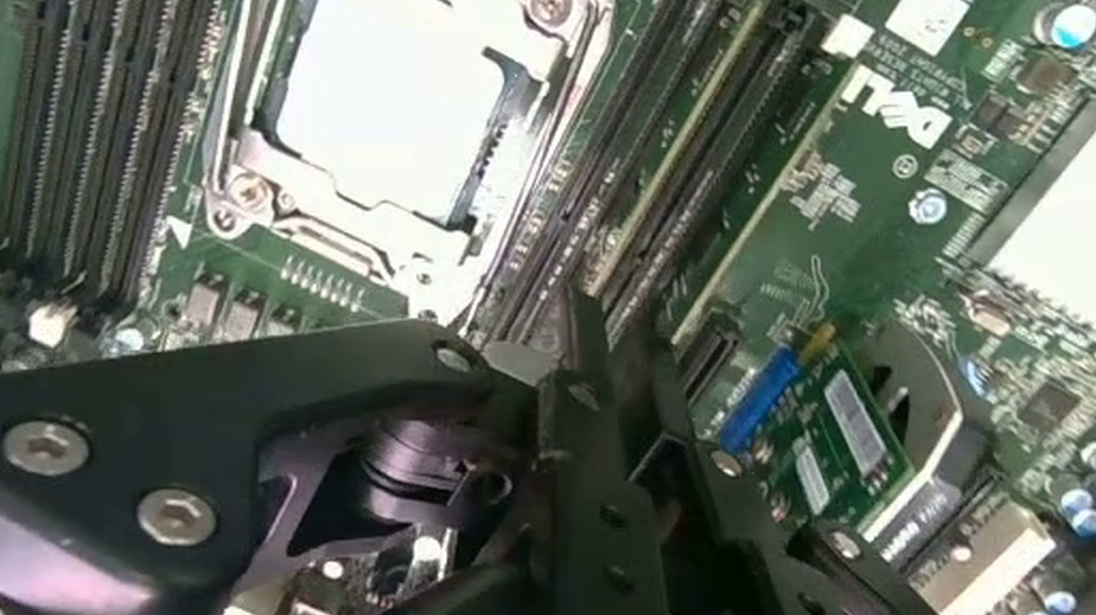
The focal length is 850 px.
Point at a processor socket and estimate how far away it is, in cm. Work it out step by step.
Position in the image: (413, 56)
Endpoints: (223, 63), (560, 134)
Size in pixels = √((560 - 223)² + (134 - 63)²) = 344 px
Actual size ≈ 7.8 cm
Distance from the camera = focal length · actual size / size in pixels = 850 · 7.8 / 344 = 19.3 cm
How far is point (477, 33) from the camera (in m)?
0.180
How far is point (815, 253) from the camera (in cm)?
20.4
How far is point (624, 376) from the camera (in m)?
0.146
